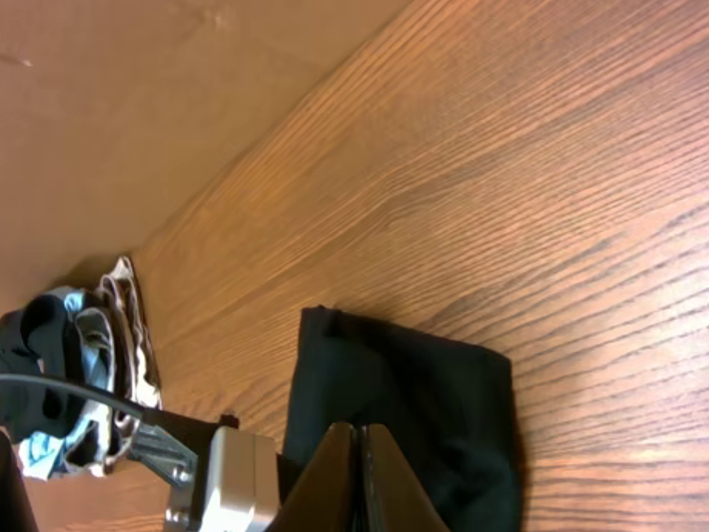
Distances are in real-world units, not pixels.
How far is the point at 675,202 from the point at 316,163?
31.5cm

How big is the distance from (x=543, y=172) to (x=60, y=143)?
0.435 metres

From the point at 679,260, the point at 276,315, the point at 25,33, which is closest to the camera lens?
the point at 679,260

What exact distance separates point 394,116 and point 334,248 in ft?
0.432

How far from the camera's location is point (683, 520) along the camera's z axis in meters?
0.273

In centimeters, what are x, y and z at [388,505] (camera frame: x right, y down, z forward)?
(0.4, 3.0, 6.1)

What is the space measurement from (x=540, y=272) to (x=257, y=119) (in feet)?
1.121

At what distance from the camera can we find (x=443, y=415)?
1.167 feet

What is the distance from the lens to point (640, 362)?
29.4cm

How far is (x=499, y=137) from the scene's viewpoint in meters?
0.366

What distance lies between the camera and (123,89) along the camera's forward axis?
17.08 inches

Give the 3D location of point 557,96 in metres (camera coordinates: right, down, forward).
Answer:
(0.139, -0.116, 0.338)

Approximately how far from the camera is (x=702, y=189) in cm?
27.8

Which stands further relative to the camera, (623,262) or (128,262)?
(128,262)

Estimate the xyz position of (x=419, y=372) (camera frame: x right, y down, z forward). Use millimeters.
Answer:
(49, 82, 381)

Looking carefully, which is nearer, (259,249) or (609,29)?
(609,29)

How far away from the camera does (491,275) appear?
0.362 metres

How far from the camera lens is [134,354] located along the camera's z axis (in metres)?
0.694

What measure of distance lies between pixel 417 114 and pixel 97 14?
0.251m

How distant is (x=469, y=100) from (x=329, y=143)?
0.153 meters

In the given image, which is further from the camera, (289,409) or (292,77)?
(292,77)

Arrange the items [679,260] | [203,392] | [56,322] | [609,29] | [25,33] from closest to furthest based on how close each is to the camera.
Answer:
[679,260]
[609,29]
[25,33]
[203,392]
[56,322]

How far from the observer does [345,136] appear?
0.473m
